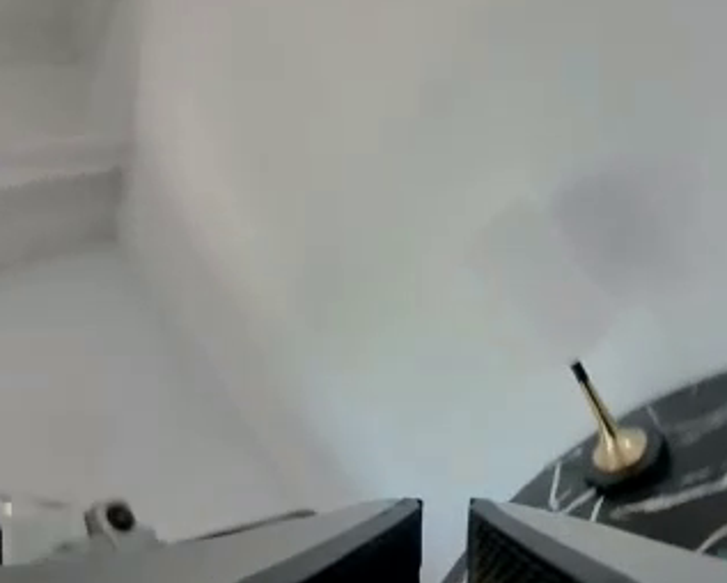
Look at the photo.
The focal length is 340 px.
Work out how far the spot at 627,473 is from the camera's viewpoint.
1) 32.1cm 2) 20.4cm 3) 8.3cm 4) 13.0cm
1) 32.1cm
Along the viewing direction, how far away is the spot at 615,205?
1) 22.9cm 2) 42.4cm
2) 42.4cm
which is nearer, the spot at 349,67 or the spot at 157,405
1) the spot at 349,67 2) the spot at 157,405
1) the spot at 349,67
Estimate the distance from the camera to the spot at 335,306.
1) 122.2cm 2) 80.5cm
2) 80.5cm
